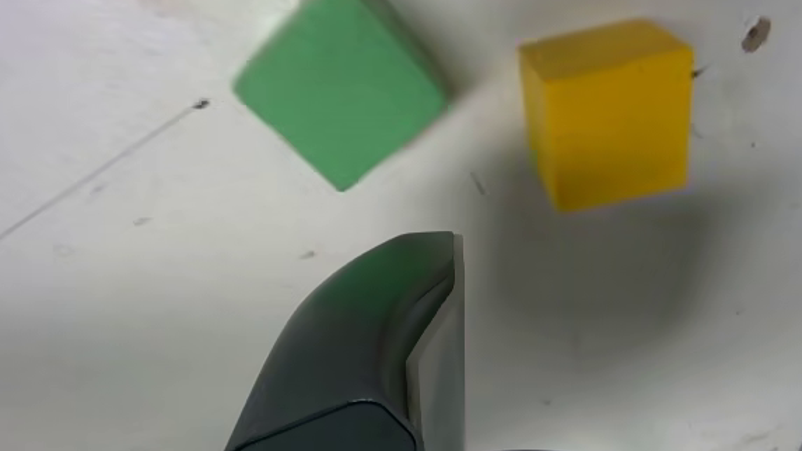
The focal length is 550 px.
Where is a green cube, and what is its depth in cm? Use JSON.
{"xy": [340, 83], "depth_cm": 14.1}
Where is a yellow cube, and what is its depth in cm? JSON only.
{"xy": [605, 88], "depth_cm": 14.7}
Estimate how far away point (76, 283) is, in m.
0.21
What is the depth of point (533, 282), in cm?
23.2
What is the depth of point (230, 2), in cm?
16.0
